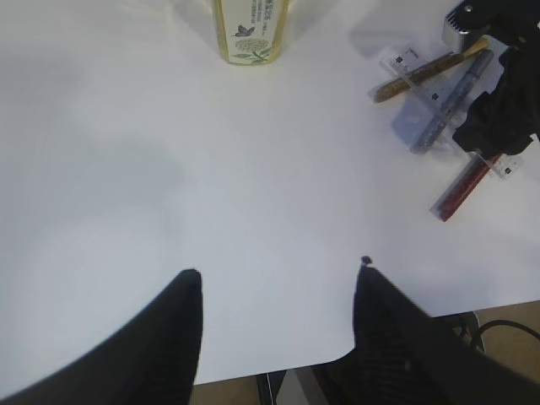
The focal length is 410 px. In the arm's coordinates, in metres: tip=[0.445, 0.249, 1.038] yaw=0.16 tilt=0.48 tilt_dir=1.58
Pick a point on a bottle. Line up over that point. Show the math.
Bottle: at (250, 25)
Going straight down, the gripper lands at: (252, 252)
Gap right in the picture ≈ -0.006 m
Gap up in the picture ≈ 0.180 m
Picture right, in the arm's axes = (cos(yaw), sin(yaw)) = (cos(0.16), sin(0.16)) = (0.987, 0.159)
Picture up, in the arm's axes = (-sin(yaw), cos(yaw)) = (-0.159, 0.987)
Move = gap right * picture right + gap up * picture up = -0.006 * (0.987, 0.159) + 0.180 * (-0.159, 0.987) = (-0.035, 0.177) m
Goal = tip + move = (0.445, 0.249) + (-0.035, 0.177) = (0.410, 0.426) m
Distance to move = sqrt((-0.035)^2 + 0.177^2) = 0.180 m
Lined up already (within 0.02 m)? 0.180 >= 0.02, so no
